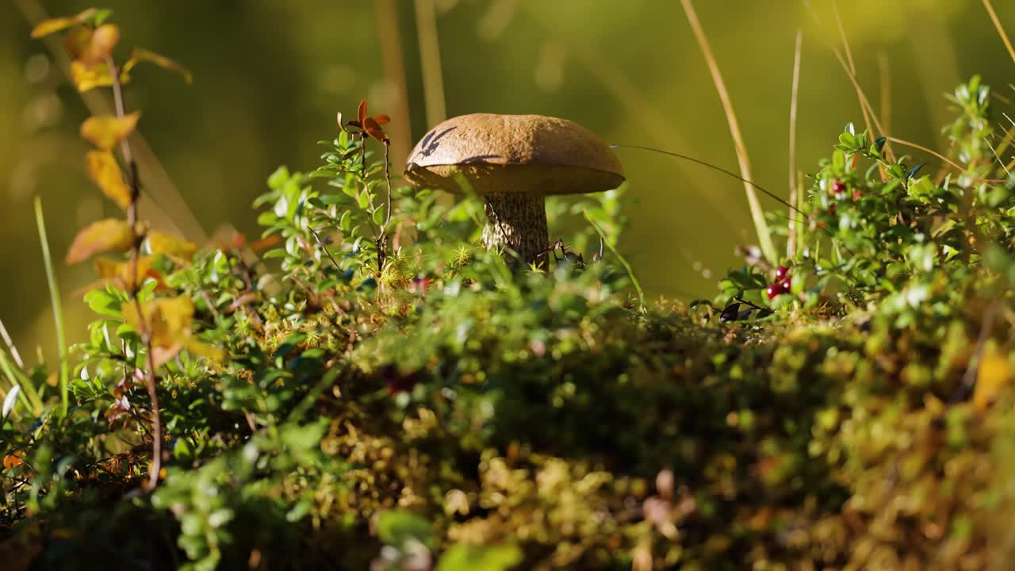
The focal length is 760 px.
Okay, and how long is the green leaf @ x=480, y=557?
Options: 2.1 inches | 0.9 inches | 1.4 inches
Answer:
0.9 inches
Which of the two, the grass blade @ x=56, y=306 or the brown stem @ x=133, y=289, is further from the camera?
Options: the grass blade | the brown stem
Answer:
the grass blade
Guess the length of the brown stem @ x=133, y=289.
Options: 24.0 inches | 12.3 inches | 6.3 inches | 47.0 inches
Answer:
6.3 inches
Between the grass blade @ x=56, y=306 and the brown stem @ x=133, y=289, how far is it?
Options: 15.4 inches | 1.6 inches | 7.2 inches | 3.4 inches
Answer:
3.4 inches
